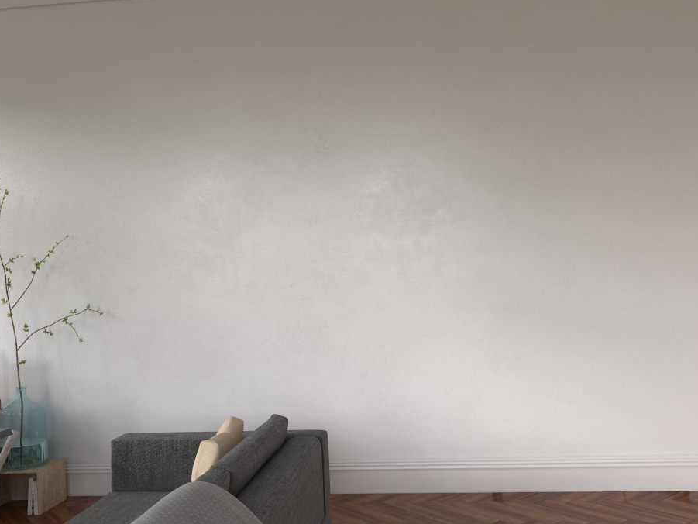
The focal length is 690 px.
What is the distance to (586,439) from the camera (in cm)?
468

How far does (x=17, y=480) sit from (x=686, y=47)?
564cm

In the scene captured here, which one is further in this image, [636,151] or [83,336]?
[83,336]

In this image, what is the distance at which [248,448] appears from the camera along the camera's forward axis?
3020 millimetres

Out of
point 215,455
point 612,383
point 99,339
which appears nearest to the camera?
point 215,455

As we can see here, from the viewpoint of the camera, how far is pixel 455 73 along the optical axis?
487cm

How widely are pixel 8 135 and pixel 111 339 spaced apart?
1.73 m

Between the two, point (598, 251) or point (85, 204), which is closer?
point (598, 251)

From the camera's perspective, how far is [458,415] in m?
4.79

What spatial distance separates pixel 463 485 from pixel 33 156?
3972 mm

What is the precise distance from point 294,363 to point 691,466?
2.81m

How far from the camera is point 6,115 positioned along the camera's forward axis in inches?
207

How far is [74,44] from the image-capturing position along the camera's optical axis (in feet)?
17.1

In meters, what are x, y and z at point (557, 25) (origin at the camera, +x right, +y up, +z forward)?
(1.44, 1.63, 4.79)

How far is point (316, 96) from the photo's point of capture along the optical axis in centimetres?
497

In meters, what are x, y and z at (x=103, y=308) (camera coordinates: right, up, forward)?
(-1.82, -0.35, 5.11)

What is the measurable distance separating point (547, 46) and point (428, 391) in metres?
2.54

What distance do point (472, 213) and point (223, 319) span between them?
1.95m

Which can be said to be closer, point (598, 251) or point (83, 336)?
point (598, 251)

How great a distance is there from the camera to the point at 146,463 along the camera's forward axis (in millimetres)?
3900

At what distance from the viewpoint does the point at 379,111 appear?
492 cm

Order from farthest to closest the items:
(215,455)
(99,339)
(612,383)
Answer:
(99,339), (612,383), (215,455)

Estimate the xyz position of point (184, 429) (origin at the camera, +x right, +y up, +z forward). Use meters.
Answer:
(-1.20, -1.22, 5.02)
